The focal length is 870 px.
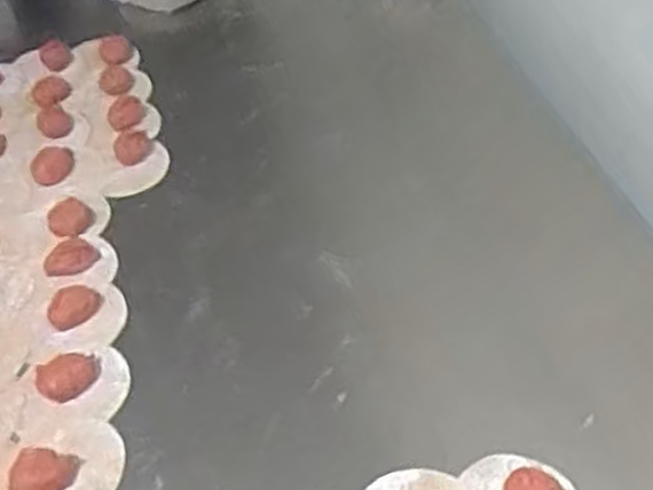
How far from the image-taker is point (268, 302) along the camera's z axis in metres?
0.698

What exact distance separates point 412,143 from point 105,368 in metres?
0.366

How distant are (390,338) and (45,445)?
25.5 centimetres

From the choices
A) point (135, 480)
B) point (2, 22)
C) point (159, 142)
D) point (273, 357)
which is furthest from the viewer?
point (2, 22)

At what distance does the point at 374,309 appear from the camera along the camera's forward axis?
690mm

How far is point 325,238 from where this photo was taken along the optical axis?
74.2cm

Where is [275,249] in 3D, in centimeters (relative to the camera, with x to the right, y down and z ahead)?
(-4.2, 0.3, 73.6)

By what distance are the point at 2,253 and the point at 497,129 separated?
465 millimetres

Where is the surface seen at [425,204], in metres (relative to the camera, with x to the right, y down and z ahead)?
(0.094, -0.039, 0.827)

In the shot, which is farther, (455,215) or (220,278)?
(455,215)

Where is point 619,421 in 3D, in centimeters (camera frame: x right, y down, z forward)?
(20.1, 12.1, 59.5)

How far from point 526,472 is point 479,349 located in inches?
4.47

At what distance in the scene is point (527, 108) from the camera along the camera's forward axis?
32.87 inches

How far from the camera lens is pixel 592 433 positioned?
592 mm

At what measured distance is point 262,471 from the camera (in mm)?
594

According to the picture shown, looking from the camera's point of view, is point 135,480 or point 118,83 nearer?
point 135,480

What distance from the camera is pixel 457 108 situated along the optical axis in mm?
861

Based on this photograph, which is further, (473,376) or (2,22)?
(2,22)

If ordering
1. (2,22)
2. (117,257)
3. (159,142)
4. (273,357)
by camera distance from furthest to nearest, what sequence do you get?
(2,22), (159,142), (117,257), (273,357)

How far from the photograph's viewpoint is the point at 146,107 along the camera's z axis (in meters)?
0.901

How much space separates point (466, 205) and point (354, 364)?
0.795 feet

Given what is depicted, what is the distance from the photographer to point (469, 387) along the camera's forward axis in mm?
625

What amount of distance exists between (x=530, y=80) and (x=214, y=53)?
381 millimetres
